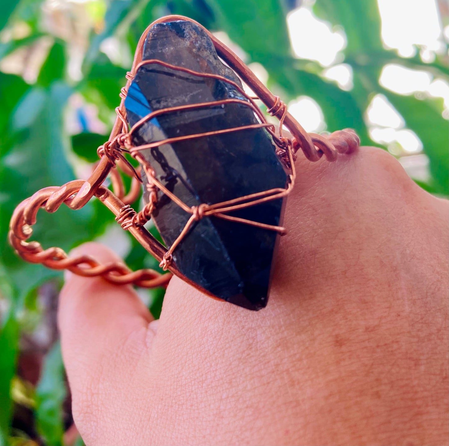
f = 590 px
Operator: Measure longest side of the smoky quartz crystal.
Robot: 5.1 centimeters
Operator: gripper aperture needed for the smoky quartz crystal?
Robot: 2.3 centimeters
